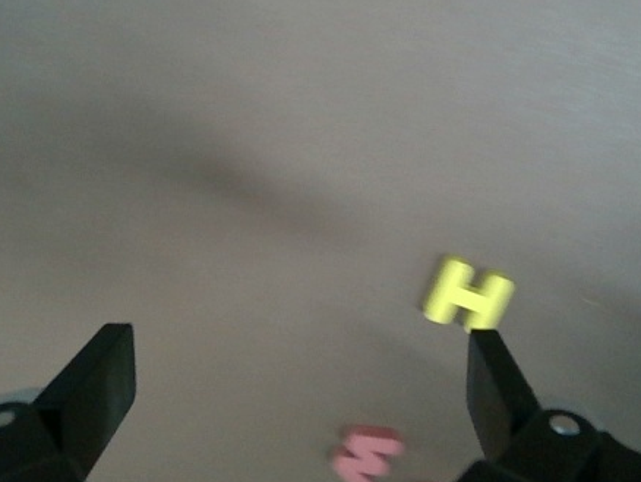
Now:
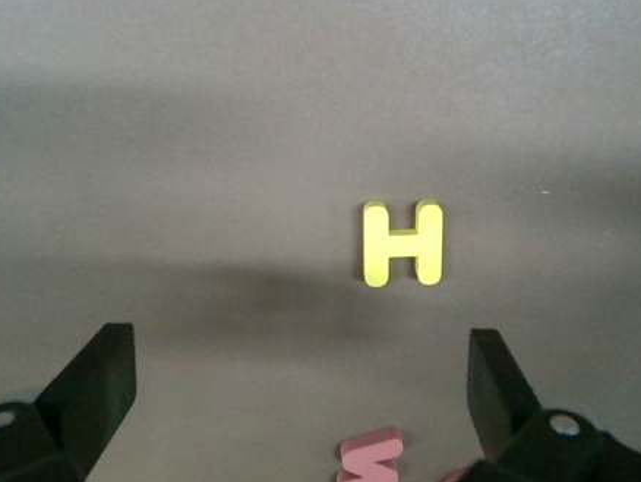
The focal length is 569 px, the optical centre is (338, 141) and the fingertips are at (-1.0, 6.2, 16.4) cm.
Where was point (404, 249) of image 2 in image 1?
[470, 303]
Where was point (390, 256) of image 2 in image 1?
[455, 303]
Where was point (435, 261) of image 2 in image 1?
[489, 321]
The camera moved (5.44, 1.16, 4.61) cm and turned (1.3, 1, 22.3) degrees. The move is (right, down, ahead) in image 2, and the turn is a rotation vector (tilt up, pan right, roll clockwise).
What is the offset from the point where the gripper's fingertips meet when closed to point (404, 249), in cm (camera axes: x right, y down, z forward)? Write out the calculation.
Same point in image 1: (470, 303)
Lens distortion: small
Without the rotation = (470, 303) rotated by (-1.3, -1, -22.3) degrees = (515, 255)
Shift in x = 515 - 404 = 111 px
Pixels from centre = 515 - 338 = 177 px
Depth = (focal length * move right - pixels from centre * move ahead) / shift = (569 * 5.44 - 177 * 4.61) / 111 = (3095.36 - 815.97) / 111 = 2279.39 / 111 = 20.5 cm
Right of the camera = (x - centre x) * depth / focal length = (404 - 338) * 20.5 / 569 = 2.4 cm
Down from the camera = (y - centre y) * depth / focal length = (249 - 141) * 20.5 / 569 = 3.9 cm
From the fingertips = (right, down, depth) - fingertips = (2.4, 3.9, 20.5) - (-1.0, 6.2, 16.4) = (3.4, -2.3, 4.1) cm
Would the fingertips close on that exact spot? no
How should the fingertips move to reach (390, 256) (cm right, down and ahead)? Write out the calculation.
Same point in image 1: (455, 303)
Lens distortion: small
Without the rotation = (455, 303) rotated by (-1.3, -1, -22.3) degrees = (501, 261)
Shift in x = 501 - 390 = 111 px
Pixels from centre = 501 - 338 = 163 px
Depth = (focal length * move right - pixels from centre * move ahead) / shift = (569 * 5.44 - 163 * 4.61) / 111 = (3095.36 - 751.43) / 111 = 2343.93 / 111 = 21.1 cm
Right of the camera = (x - centre x) * depth / focal length = (390 - 338) * 21.1 / 569 = 1.9 cm
Down from the camera = (y - centre y) * depth / focal length = (256 - 141) * 21.1 / 569 = 4.3 cm
From the fingertips = (right, down, depth) - fingertips = (1.9, 4.3, 21.1) - (-1.0, 6.2, 16.4) = (2.9, -1.9, 4.7) cm
Would the fingertips close on that exact spot? no
